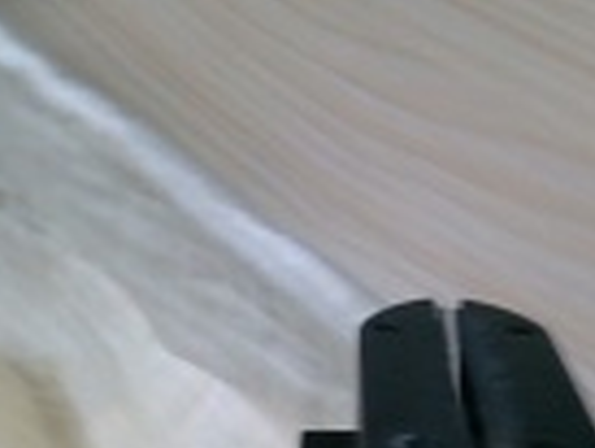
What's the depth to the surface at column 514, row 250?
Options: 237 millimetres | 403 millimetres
237 millimetres

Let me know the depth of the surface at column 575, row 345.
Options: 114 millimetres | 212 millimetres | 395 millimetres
212 millimetres

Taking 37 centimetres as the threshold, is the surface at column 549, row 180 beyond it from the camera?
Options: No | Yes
No

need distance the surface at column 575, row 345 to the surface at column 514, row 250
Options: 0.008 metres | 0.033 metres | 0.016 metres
0.033 metres

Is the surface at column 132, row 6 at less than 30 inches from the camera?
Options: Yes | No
Yes

